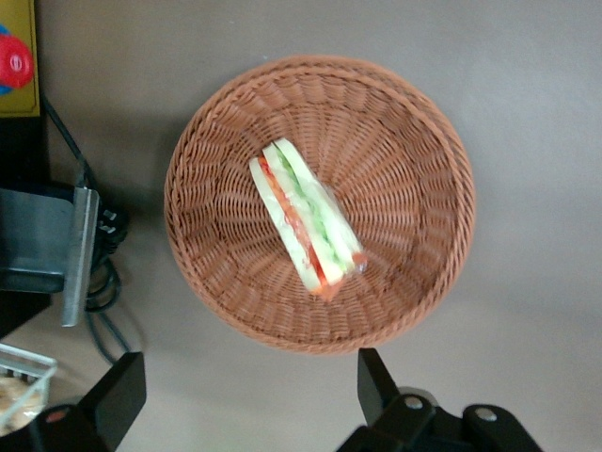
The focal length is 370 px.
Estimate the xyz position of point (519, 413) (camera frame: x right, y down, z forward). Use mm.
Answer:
(275, 233, 462)

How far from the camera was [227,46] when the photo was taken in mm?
353

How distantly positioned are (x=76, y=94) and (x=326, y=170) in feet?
0.897

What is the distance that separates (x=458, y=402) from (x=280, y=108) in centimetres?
41.8

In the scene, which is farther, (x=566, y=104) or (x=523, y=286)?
(x=523, y=286)

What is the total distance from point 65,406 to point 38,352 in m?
0.499

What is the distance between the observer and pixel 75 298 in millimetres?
358

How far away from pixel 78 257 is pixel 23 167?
0.118 metres

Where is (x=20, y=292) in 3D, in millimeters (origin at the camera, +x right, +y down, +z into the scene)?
(-306, 66, 391)

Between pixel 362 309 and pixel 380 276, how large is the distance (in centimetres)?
4.1

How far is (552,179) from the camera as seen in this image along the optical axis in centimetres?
36.8

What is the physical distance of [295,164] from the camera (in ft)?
1.079

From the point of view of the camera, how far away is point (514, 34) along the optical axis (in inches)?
13.00

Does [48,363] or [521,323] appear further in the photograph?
[48,363]

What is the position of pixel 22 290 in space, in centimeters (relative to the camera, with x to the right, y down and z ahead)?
(-28.9, 6.1, 37.2)

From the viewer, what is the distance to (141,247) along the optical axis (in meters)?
0.429

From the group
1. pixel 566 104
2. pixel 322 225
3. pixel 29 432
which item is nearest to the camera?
pixel 29 432

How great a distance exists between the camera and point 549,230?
385mm

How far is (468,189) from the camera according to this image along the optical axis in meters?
0.324

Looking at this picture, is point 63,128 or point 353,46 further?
point 63,128

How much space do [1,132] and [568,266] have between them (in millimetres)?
587

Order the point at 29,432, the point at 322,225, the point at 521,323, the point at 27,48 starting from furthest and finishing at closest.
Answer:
the point at 521,323, the point at 27,48, the point at 322,225, the point at 29,432

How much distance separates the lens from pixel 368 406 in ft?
0.433
